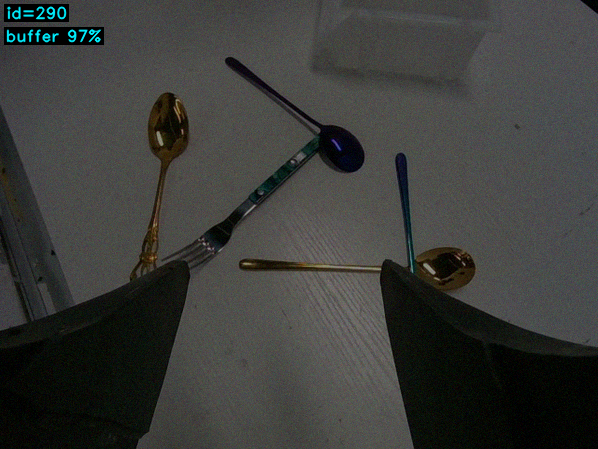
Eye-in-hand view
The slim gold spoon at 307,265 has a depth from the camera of 33.8 centimetres.
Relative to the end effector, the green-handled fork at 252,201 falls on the left.
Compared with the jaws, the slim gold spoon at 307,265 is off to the right.
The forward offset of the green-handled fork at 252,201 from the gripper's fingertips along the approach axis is 16.2 centimetres.
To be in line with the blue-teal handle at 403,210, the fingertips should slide 10.8 centimetres right.
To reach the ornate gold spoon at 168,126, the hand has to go left.
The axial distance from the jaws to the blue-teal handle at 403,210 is 16.1 centimetres.
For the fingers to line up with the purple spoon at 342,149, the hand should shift 4.9 centimetres right.
